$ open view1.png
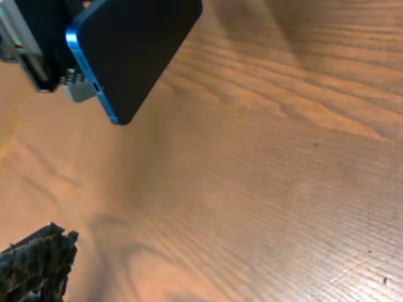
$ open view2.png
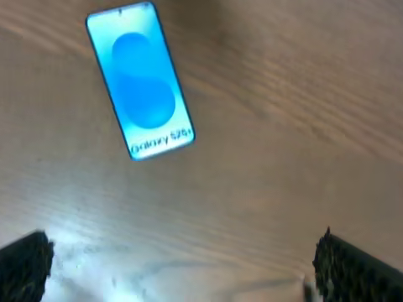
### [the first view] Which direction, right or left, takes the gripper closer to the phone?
Left

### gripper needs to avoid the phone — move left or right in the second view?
Right

